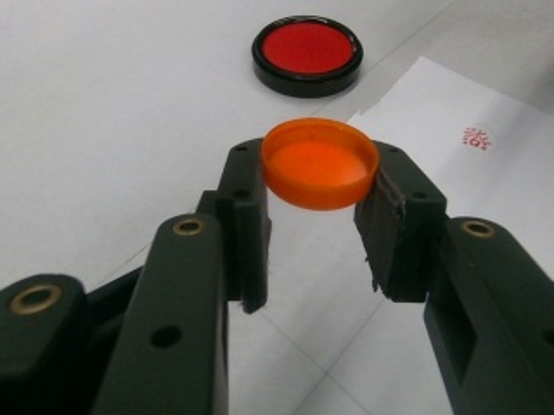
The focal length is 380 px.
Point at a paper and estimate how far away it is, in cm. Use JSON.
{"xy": [525, 172], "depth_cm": 19.5}
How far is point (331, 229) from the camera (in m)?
0.174
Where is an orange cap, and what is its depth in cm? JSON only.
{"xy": [319, 154], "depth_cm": 8.4}
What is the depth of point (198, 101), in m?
0.222
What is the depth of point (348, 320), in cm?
15.1
